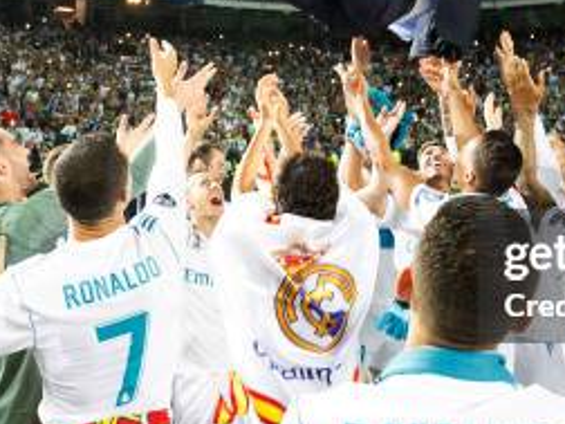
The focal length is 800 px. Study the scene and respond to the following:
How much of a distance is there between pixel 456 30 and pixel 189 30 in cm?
3569

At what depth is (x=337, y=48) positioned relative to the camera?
38.4 metres

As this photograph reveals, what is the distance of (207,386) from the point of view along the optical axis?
397 cm

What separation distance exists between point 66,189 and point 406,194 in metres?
2.31

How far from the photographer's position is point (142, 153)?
396 centimetres

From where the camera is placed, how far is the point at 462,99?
4.20 meters

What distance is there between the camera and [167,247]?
2.86 meters

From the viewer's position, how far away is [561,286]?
3.71m

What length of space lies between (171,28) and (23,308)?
37253 millimetres

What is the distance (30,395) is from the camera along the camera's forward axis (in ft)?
10.1

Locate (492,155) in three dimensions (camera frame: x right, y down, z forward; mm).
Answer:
(973, -259, 3625)

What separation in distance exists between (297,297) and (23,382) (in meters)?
1.11

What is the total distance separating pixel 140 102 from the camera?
99.3 feet

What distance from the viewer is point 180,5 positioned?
37.2 meters

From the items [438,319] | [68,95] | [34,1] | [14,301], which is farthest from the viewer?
[34,1]

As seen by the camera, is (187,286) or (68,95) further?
(68,95)

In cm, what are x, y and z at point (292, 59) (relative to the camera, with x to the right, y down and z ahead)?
(51, -719, 3711)

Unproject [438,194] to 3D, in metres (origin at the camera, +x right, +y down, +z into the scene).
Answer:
(0.87, -0.10, 4.39)

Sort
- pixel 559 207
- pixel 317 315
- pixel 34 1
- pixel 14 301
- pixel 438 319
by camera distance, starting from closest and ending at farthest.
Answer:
pixel 438 319 < pixel 14 301 < pixel 317 315 < pixel 559 207 < pixel 34 1

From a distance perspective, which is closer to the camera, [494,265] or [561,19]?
[494,265]

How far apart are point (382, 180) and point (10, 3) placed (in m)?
33.7

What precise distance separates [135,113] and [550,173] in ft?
84.0

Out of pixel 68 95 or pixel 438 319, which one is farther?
pixel 68 95
